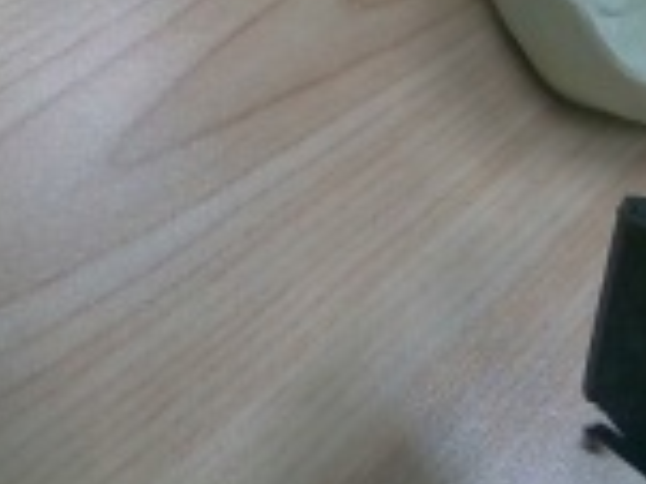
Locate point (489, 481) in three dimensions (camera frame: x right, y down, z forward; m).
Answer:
(0.020, 0.029, 0.120)

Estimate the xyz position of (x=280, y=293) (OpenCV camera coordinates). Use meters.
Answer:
(-0.006, 0.007, 0.122)

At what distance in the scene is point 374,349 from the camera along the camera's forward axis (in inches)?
4.84

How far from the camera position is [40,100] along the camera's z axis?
12.3 cm

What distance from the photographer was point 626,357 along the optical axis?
0.098 m

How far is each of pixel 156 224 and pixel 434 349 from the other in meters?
0.040

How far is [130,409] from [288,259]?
0.030 meters

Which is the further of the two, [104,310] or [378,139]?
[378,139]

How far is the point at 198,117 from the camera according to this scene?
5.11 inches

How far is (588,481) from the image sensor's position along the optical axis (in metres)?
0.125

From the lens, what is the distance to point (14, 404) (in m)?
0.104

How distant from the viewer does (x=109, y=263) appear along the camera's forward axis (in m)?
0.116

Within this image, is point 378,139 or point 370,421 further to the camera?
point 378,139

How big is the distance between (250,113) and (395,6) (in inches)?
1.36

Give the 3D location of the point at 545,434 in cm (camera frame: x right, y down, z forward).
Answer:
(2.7, 2.4, 12.6)

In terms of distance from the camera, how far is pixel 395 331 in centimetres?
12.5

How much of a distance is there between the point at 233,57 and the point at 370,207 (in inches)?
1.18

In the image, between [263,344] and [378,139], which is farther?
[378,139]

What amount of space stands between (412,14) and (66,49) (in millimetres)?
56

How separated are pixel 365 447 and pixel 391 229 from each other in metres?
0.031

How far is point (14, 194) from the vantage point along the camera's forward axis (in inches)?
4.54
